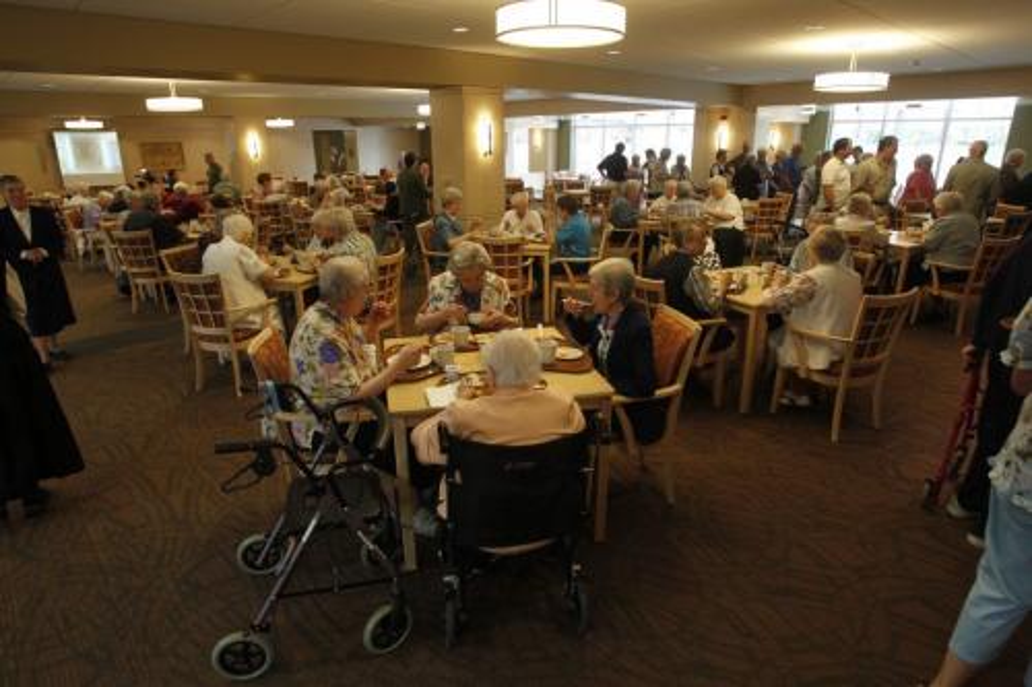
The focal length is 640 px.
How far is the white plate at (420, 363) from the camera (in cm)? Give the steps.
Edges: (386, 361), (433, 361)
Actual size ≈ 19.3 cm
Size in the image = 433 - 386 = 47 px
Distance from the camera = focal length * actual size / size in the image = 640 * 19.3 / 47 = 262.8 cm
